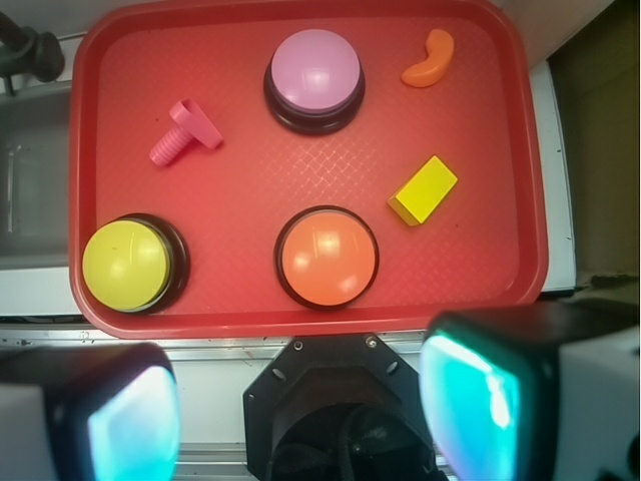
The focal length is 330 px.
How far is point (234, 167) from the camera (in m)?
0.289
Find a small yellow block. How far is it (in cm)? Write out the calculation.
Pixel: (424, 189)
Opposite edges: (400, 217), (448, 169)
Apparent size = sqrt((448 - 400)**2 + (217 - 169)**2) = 68 px
True size ~ 5.9 cm
Distance = focal length * true size / apparent size = 330 * 5.9 / 68 = 28.6 cm
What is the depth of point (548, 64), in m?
0.305
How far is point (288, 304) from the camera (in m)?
0.284
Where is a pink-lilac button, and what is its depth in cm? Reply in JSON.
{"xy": [313, 72], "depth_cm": 25.9}
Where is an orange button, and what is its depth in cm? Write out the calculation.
Pixel: (327, 257)
Opposite edges: (275, 258), (378, 258)
Apparent size = 378 - 275 = 103 px
True size ~ 7.9 cm
Distance = focal length * true size / apparent size = 330 * 7.9 / 103 = 25.3 cm
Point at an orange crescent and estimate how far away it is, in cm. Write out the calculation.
Pixel: (430, 60)
Opposite edges: (414, 86), (449, 34)
Apparent size = sqrt((449 - 414)**2 + (86 - 34)**2) = 63 px
True size ~ 5.7 cm
Distance = focal length * true size / apparent size = 330 * 5.7 / 63 = 29.9 cm
